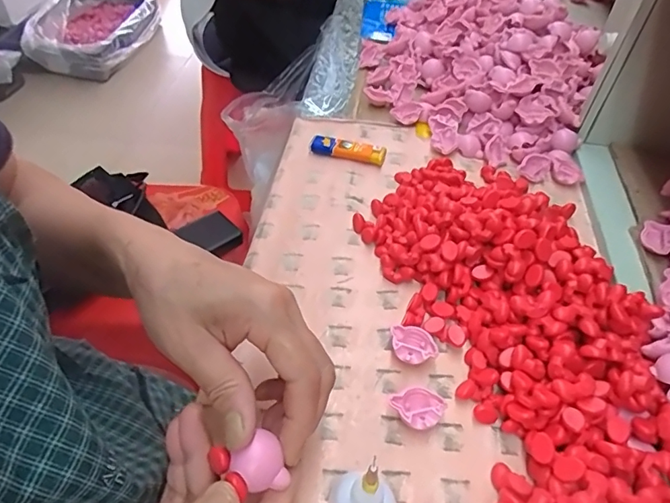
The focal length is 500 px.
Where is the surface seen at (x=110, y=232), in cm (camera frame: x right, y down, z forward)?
(-13.2, -1.1, 29.2)

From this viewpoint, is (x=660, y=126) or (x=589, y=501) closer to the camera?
(x=589, y=501)

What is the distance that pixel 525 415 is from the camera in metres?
0.32

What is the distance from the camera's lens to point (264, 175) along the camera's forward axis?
0.89 meters

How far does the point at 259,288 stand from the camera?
0.26 metres

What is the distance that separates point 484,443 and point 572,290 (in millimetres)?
127

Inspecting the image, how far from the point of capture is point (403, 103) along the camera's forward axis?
23.30 inches

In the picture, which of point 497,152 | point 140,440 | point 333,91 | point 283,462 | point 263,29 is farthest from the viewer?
point 263,29

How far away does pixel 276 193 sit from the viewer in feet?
1.63

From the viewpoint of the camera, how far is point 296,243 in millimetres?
445

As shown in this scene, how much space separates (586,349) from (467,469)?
118 mm

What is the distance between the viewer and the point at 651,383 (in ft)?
1.08

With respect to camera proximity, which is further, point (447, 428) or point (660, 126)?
point (660, 126)

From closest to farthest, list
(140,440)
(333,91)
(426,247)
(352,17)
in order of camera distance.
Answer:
(140,440), (426,247), (333,91), (352,17)

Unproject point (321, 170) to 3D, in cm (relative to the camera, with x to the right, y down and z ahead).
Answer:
(-1.4, -8.5, 51.9)

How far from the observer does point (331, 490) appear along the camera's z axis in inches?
11.94

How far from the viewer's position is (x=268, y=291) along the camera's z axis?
0.852 ft

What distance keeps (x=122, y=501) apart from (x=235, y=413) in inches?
3.35

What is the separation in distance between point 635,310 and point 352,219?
23.7cm

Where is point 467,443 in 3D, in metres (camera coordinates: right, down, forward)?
(0.087, 0.127, 0.328)

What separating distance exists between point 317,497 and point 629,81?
1.810ft

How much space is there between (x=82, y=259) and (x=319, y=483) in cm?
20.5

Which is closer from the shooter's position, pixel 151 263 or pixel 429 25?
pixel 151 263
